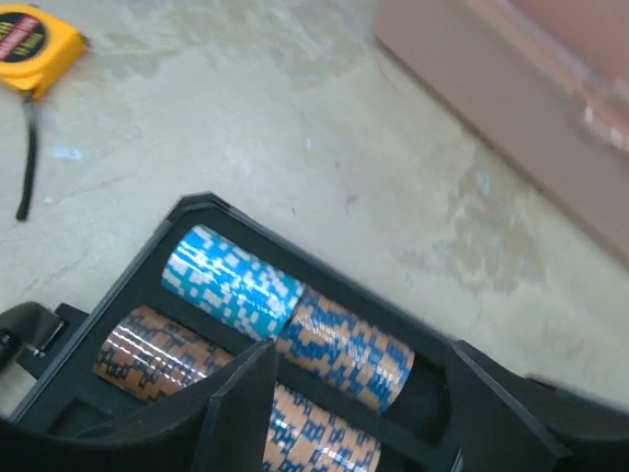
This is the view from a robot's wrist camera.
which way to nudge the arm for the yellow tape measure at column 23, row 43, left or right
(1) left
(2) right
1

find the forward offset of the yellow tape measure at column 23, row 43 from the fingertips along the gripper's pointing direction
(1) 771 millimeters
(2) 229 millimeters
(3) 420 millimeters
2

